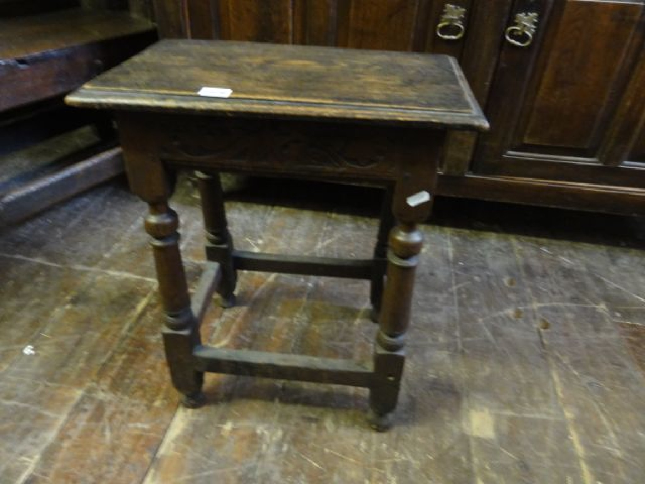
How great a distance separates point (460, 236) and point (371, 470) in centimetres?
104

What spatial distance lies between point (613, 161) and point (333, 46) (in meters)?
1.00

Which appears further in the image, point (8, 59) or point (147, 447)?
point (8, 59)

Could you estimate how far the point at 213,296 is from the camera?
1.39m

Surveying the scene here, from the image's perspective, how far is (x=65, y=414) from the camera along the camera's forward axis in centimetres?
108

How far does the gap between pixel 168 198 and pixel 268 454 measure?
1.86ft

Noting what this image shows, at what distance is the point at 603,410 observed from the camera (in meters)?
1.15

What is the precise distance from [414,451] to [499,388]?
0.30 metres

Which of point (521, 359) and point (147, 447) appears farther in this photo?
point (521, 359)

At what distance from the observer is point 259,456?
3.33 feet

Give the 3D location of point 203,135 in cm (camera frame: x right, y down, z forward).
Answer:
(-20, -18, 81)

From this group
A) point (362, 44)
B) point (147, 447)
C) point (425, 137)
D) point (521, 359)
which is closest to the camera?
point (425, 137)

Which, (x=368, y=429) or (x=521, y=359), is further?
(x=521, y=359)

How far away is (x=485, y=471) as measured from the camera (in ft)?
3.29

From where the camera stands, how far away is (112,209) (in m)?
1.87

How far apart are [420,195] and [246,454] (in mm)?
650

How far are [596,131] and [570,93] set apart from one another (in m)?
0.16

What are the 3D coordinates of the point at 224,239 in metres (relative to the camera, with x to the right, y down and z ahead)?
(-0.26, -0.01, 1.31)

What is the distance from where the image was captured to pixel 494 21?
143 cm

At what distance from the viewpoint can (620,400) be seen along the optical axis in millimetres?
1182

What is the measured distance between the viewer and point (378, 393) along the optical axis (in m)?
1.03

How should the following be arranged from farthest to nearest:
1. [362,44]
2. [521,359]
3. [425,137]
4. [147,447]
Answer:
[362,44] > [521,359] > [147,447] > [425,137]

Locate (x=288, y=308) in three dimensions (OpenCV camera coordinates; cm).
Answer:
(-10, 20, 142)
